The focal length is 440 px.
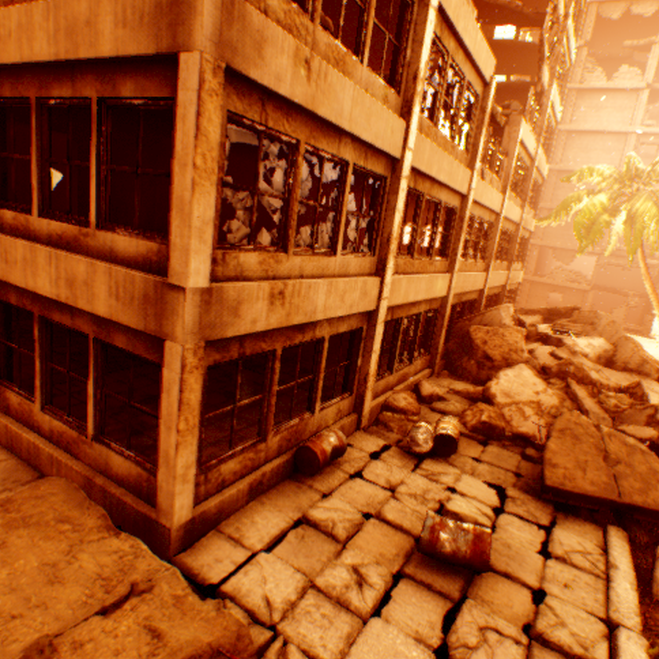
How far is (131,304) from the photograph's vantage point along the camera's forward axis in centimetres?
544

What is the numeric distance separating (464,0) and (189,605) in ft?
38.7

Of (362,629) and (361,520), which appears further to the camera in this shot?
(361,520)

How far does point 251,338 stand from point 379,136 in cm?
424

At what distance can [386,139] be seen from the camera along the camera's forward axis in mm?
7819

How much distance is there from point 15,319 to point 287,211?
35.9 feet

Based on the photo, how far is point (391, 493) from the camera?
7515mm

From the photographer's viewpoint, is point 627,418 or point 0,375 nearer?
point 0,375

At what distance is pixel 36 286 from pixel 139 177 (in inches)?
100

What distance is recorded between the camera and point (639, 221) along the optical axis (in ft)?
63.9

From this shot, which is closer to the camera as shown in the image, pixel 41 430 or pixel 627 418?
pixel 41 430

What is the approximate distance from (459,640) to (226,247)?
5297mm

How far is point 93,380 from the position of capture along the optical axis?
6.33 metres

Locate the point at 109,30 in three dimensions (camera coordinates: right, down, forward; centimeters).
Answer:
(-242, -331, 502)

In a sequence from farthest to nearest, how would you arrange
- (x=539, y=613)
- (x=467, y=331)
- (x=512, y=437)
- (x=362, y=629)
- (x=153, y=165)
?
(x=467, y=331)
(x=153, y=165)
(x=512, y=437)
(x=539, y=613)
(x=362, y=629)

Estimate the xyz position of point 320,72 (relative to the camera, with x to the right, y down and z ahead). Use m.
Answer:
(-0.10, -3.45, 5.90)

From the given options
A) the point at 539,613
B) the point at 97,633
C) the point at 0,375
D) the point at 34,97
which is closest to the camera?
the point at 97,633

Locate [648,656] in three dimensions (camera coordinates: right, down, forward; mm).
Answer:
(3927, 4021, 5074)

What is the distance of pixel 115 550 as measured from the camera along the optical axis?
501 cm

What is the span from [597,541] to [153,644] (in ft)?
21.8

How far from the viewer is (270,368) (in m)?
6.83

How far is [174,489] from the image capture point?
5.49 m

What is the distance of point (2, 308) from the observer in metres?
7.70
